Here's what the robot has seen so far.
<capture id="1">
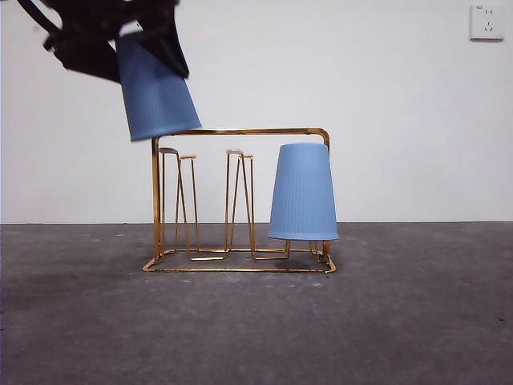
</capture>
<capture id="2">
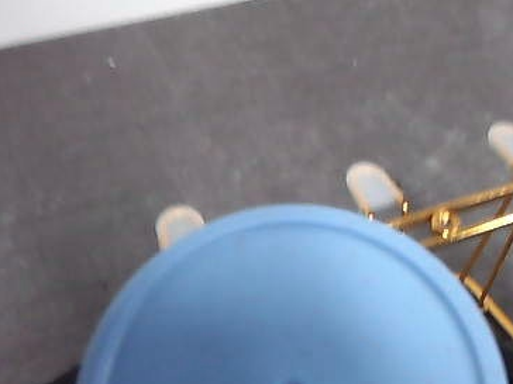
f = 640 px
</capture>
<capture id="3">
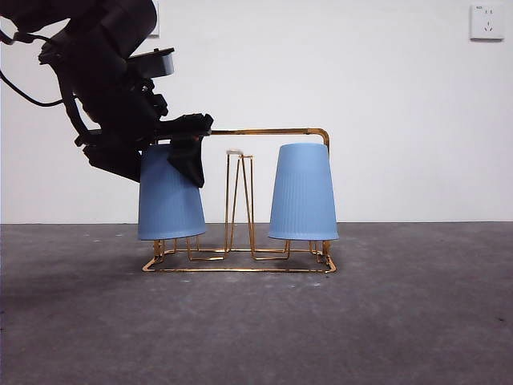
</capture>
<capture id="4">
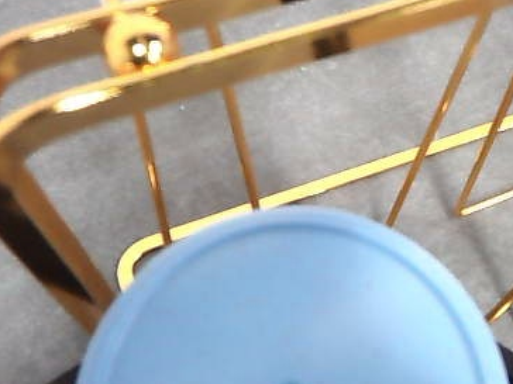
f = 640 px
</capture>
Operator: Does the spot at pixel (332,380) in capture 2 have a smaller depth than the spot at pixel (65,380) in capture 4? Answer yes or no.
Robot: Yes
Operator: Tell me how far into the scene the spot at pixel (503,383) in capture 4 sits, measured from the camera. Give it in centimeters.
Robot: 8.1
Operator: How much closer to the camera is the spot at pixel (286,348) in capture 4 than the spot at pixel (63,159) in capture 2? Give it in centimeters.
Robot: 40.4
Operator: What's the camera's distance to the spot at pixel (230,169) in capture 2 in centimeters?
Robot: 48.4
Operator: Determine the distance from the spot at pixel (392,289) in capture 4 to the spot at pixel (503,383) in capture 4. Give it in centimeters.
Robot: 1.9
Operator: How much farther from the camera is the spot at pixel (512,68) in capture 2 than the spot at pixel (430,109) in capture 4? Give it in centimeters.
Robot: 29.9
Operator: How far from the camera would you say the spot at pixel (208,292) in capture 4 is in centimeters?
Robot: 8.7
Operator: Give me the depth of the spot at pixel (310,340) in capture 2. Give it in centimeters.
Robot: 8.5
